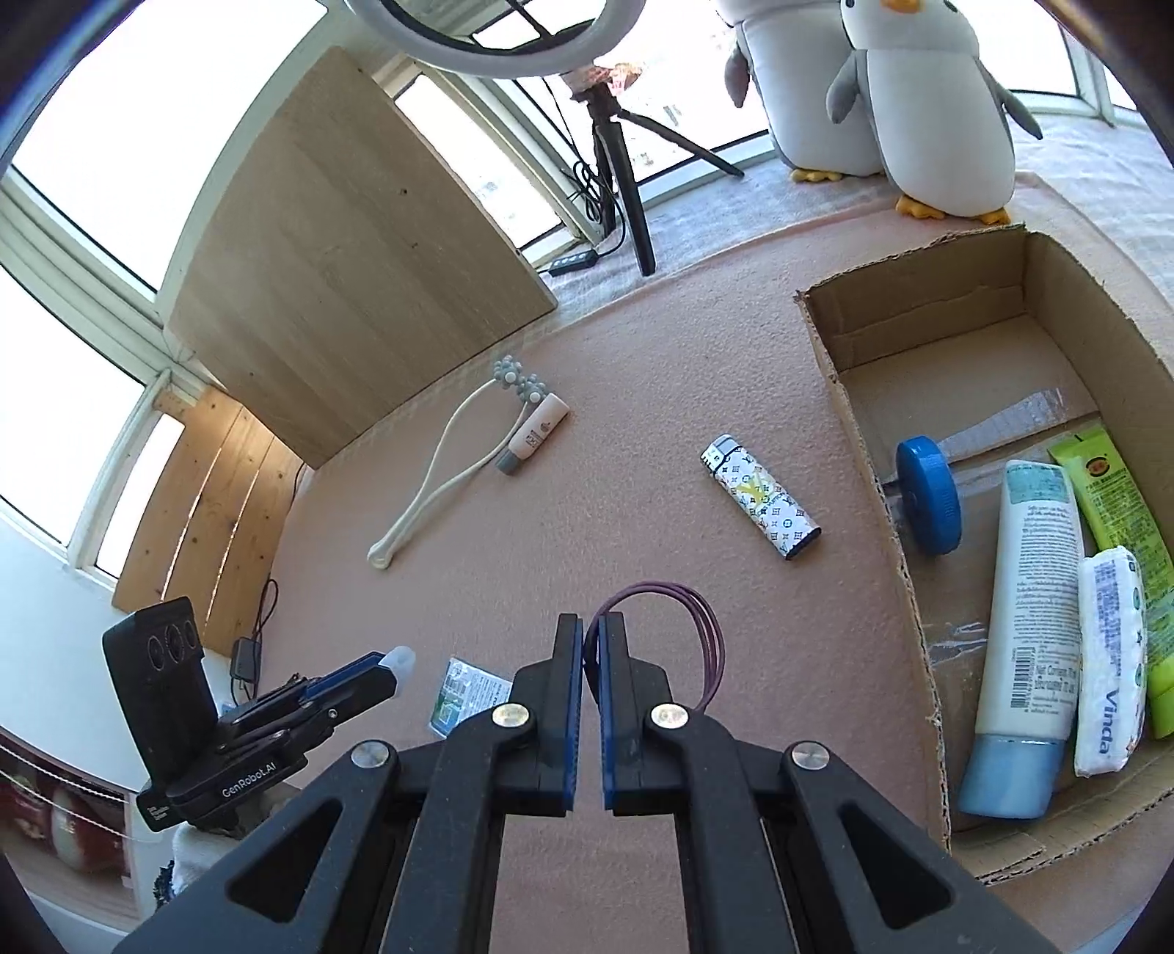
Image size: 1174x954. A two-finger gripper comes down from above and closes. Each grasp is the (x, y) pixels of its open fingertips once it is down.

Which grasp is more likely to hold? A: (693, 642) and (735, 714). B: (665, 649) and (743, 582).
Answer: B

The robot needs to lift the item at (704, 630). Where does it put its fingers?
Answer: [[676, 641], [733, 593]]

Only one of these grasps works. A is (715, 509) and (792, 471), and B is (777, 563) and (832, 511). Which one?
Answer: A

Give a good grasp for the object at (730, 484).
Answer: [[726, 522], [789, 468]]

